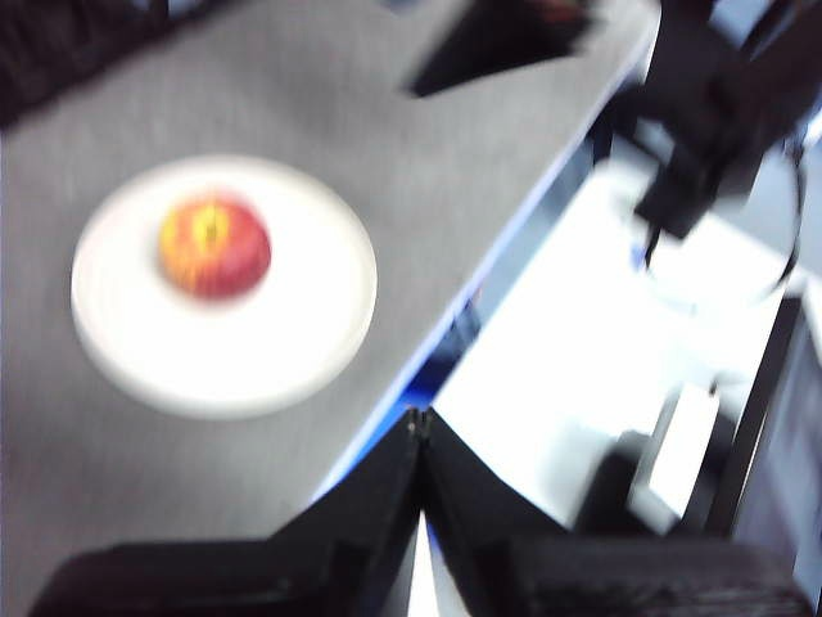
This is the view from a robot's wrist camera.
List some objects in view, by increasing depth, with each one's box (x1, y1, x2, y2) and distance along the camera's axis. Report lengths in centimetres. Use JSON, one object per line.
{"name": "white plate", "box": [72, 157, 376, 419], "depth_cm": 40.4}
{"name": "red apple", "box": [159, 190, 271, 298], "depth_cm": 40.8}

